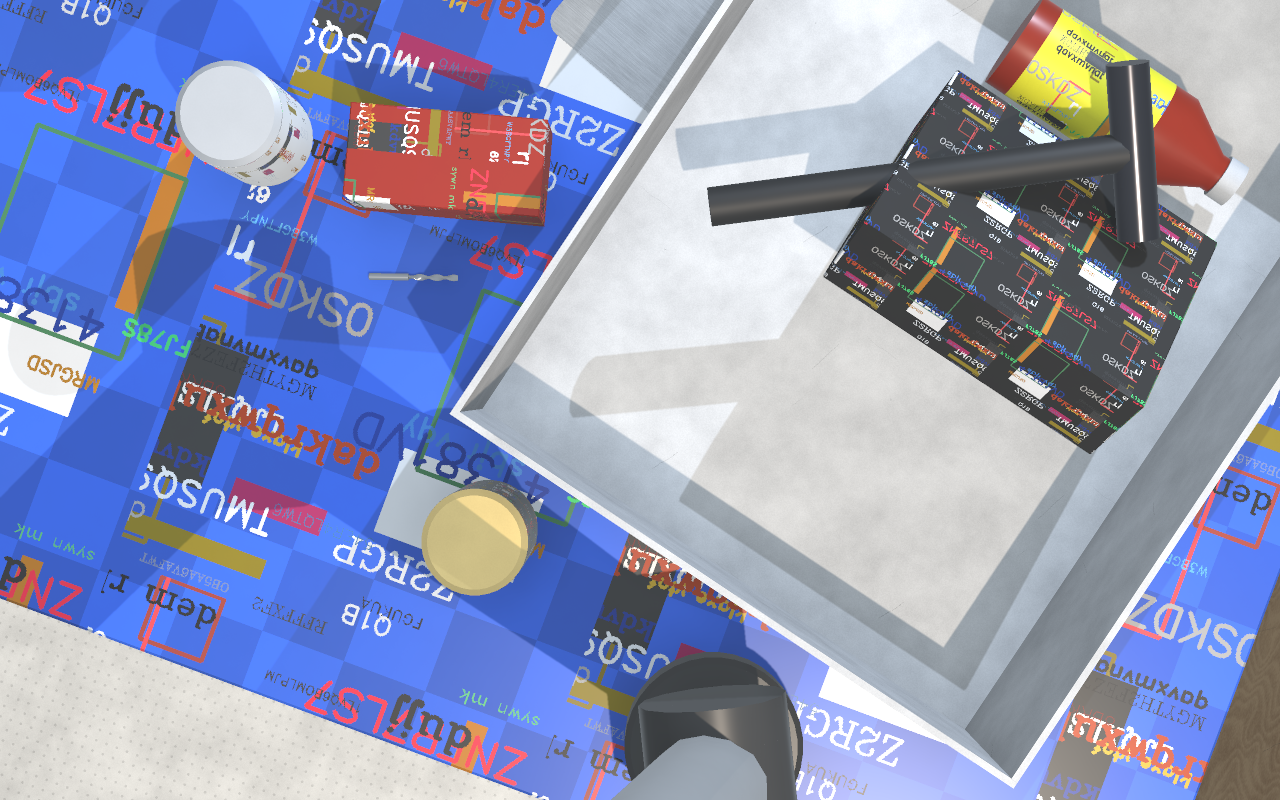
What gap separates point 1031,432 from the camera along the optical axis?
1324 mm

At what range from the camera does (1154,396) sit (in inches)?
52.11

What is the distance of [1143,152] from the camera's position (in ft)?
3.961

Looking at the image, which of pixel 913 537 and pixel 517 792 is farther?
pixel 517 792

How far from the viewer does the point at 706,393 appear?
1.324 meters

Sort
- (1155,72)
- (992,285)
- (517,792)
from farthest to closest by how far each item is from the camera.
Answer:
(517,792)
(1155,72)
(992,285)

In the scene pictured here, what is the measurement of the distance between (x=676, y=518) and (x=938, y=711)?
0.722 ft

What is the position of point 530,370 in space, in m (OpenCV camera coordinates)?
(-0.074, -0.020, 1.323)

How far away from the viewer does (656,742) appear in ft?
3.831

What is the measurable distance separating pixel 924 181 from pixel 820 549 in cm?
26.7

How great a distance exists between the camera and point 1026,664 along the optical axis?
128.2 centimetres

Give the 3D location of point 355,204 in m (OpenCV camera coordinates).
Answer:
(-0.186, -0.128, 1.281)

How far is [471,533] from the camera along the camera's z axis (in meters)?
1.205

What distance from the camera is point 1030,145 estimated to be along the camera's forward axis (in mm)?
1218

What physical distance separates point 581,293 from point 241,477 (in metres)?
0.262

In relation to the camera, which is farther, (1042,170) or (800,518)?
(800,518)

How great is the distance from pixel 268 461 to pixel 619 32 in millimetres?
375
